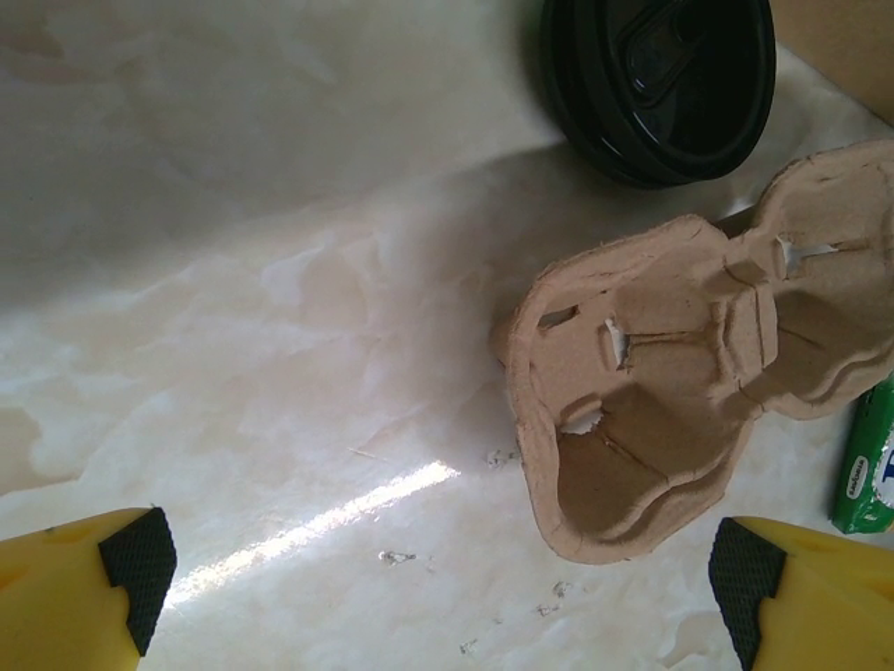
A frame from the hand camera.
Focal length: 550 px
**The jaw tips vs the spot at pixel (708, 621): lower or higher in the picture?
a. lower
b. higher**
b

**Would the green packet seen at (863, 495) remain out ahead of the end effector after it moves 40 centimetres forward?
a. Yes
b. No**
b

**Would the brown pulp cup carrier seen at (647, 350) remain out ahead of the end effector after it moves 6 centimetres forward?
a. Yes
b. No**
a

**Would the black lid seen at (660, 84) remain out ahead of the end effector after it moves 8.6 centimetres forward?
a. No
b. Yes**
b

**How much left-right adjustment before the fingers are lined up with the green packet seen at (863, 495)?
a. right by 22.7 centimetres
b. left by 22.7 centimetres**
a

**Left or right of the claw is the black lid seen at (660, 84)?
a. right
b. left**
a

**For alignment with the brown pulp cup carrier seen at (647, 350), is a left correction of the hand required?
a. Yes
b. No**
b

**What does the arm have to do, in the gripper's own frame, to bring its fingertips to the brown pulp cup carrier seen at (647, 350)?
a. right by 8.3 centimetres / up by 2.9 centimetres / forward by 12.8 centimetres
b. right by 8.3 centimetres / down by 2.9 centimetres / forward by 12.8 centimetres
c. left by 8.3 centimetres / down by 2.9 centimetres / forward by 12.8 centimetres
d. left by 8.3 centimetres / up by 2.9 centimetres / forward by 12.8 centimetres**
b

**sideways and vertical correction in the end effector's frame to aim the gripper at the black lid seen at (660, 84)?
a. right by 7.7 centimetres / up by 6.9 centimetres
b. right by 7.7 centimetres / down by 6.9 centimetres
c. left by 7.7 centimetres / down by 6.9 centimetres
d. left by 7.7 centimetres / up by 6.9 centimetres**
a

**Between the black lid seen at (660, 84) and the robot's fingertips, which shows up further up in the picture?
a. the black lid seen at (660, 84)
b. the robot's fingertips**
a

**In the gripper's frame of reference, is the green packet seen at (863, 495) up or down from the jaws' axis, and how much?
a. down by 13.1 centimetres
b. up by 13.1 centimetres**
a

